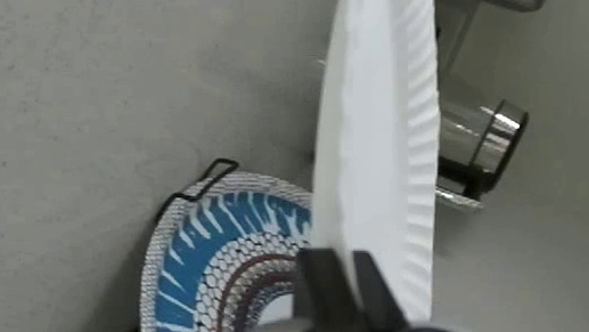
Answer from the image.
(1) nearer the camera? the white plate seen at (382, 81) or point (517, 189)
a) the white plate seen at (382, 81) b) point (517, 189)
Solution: a) the white plate seen at (382, 81)
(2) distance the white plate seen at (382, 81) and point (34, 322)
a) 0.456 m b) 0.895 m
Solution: a) 0.456 m
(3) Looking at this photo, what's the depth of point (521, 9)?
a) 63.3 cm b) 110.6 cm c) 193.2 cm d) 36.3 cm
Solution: b) 110.6 cm
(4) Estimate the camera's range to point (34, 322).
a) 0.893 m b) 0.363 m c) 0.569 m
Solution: c) 0.569 m
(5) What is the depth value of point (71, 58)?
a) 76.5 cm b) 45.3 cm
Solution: b) 45.3 cm
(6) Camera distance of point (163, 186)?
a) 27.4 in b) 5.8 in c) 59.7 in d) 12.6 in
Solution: a) 27.4 in
